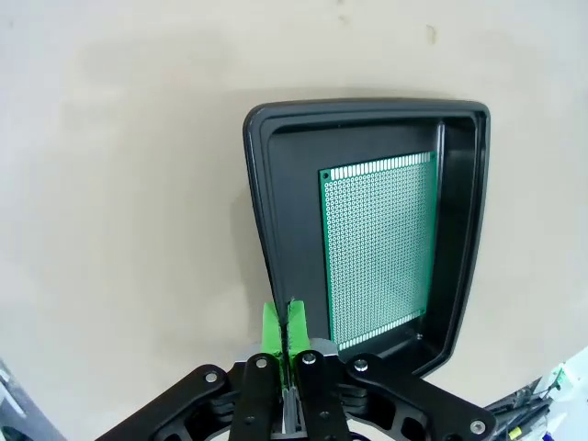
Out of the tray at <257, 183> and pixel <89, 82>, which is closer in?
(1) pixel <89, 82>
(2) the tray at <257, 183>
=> (2)
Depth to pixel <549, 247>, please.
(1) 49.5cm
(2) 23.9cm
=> (2)
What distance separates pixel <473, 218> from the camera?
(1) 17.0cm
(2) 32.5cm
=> (1)
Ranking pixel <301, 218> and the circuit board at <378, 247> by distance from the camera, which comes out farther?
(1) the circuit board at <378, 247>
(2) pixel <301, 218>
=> (1)
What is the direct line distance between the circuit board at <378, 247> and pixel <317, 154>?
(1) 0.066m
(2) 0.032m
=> (1)
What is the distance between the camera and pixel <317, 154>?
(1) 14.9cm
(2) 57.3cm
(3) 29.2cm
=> (1)
